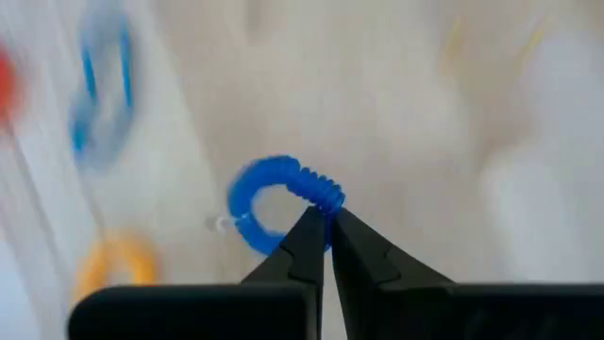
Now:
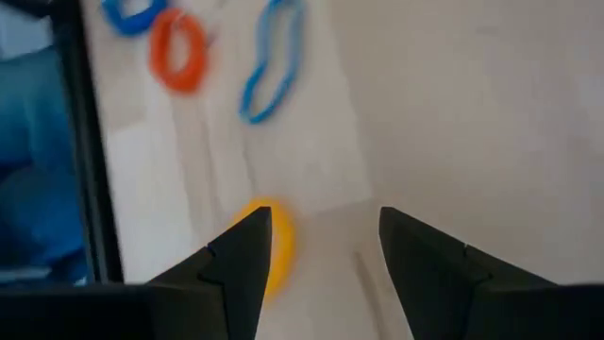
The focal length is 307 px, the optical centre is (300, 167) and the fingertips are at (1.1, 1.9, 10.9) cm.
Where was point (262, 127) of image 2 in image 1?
[102, 159]
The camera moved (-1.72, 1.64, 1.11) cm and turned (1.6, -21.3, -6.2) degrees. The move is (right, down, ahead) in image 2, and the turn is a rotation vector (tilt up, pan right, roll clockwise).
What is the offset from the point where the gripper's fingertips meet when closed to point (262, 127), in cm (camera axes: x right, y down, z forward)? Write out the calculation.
Same point in image 1: (102, 159)
Lens distortion: small
Corrected for the turn = (102, 159) rotated by (-1.6, 21.3, 6.2) degrees = (239, 156)
Shift in y = 156 - 127 = 29 px
Pixels from centre = 156 - 167 = -11 px
Depth = (focal length * move down - pixels from centre * move ahead) / shift = (307 * 1.64 - (-11) * 1.11) / 29 = (503.48 - (-12.21)) / 29 = 515.69 / 29 = 17.8 cm
Right of the camera = (x - centre x) * depth / focal length = (262 - 300) * 17.8 / 307 = -2.2 cm
Down from the camera = (y - centre y) * depth / focal length = (127 - 167) * 17.8 / 307 = -2.3 cm
From the fingertips = (right, down, depth) - fingertips = (-2.2, -2.3, 17.8) - (1.1, 1.9, 10.9) = (-3.3, -4.2, 6.9) cm
Between the fingers? no
